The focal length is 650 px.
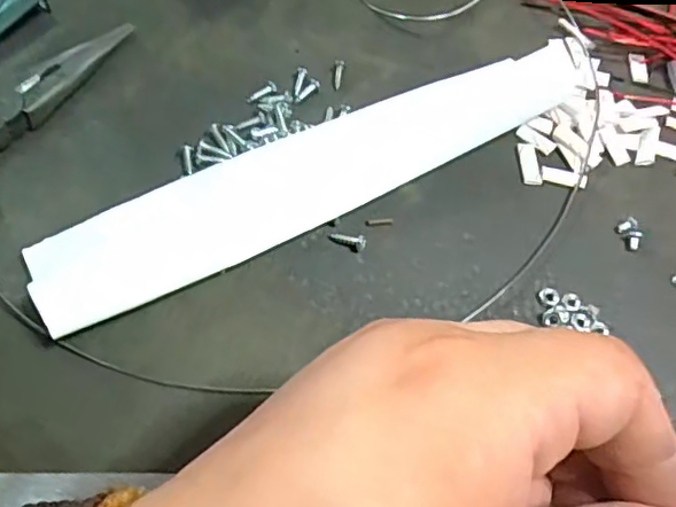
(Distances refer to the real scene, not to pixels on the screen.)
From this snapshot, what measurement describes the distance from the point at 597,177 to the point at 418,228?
8.3cm

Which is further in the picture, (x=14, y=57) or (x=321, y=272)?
(x=14, y=57)

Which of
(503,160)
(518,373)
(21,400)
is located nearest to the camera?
(518,373)

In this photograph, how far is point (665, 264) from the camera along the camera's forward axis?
0.253 metres

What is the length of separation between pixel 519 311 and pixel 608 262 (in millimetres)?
45

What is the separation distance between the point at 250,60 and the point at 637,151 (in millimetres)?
175

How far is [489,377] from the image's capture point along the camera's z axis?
11.4cm

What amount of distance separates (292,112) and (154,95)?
61mm

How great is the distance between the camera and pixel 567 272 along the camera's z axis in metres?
0.248

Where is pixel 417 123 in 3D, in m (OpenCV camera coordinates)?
(0.034, -0.056, 0.278)

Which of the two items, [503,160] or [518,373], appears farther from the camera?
[503,160]

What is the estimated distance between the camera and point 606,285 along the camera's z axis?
0.246 meters

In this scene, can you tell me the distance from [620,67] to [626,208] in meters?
0.083

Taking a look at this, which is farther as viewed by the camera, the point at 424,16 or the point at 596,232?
the point at 424,16

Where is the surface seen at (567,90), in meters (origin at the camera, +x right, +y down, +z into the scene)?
(0.103, -0.073, 0.291)

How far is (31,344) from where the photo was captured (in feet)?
0.723

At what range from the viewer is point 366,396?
11.6 centimetres

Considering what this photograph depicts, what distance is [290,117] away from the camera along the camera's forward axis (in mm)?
273

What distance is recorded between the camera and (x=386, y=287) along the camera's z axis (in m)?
0.240

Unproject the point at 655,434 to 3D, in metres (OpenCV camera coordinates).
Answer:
(0.064, 0.037, 0.132)

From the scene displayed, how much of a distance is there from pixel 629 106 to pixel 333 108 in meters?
0.132

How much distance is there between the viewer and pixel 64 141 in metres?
0.265

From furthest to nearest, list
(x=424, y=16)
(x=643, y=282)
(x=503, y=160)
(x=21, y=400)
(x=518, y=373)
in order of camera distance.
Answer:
(x=424, y=16)
(x=503, y=160)
(x=643, y=282)
(x=21, y=400)
(x=518, y=373)
